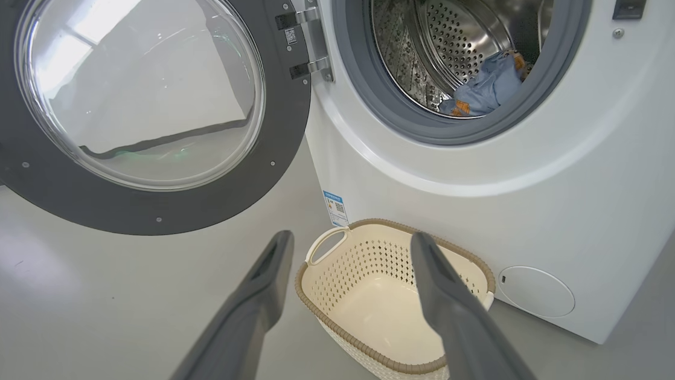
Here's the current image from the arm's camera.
Tell me the distance from the viewpoint to the spot at pixel <345, 261>. Roughly is fine. Around 56 cm.
Quick one: the spot at pixel <177, 156> nearer the lens than the spot at pixel <642, 211>? True or false? False.
Which sits further from the lens, the spot at pixel <664, 28> or the spot at pixel <118, 225>? The spot at pixel <118, 225>.
Report the depth value at the spot at pixel <639, 217>. Roughly is fine. Around 28 cm.
Estimate how far from the lens the spot at pixel <614, 30> is. Roughly is fine. Around 24 cm.
Estimate, in the real 3D scene, the distance from the spot at pixel <642, 211> to the spot at pixel <664, 28>. Roughly is fine. Around 17 cm.
